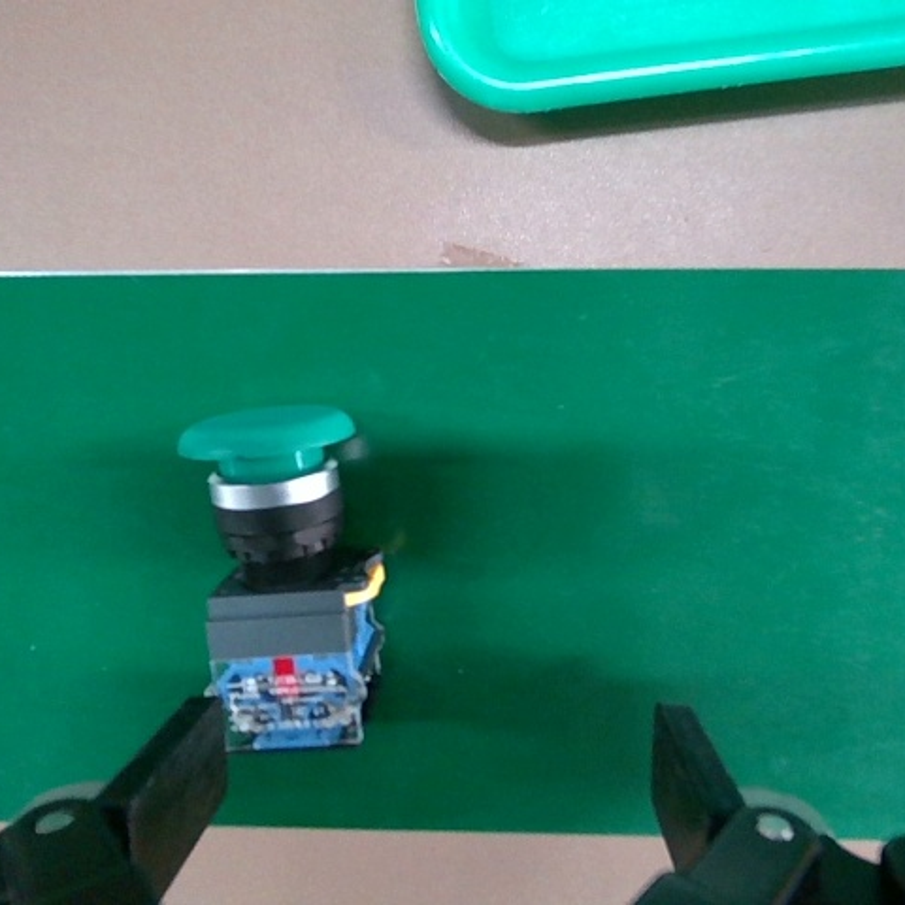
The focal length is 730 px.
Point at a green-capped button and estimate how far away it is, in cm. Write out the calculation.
Pixel: (255, 444)
Edge pixels: (180, 454), (349, 437)
Size in the image = √((349 − 180)² + (454 − 437)²) = 170 px
Actual size ≈ 3.8 cm
Distance from the camera = focal length × actual size / size in the image = 730 × 3.8 / 170 = 16.3 cm
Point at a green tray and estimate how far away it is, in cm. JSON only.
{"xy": [515, 55], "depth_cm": 23.0}
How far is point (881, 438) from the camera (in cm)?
17.7
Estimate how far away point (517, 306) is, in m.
0.17
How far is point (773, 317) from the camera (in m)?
0.17
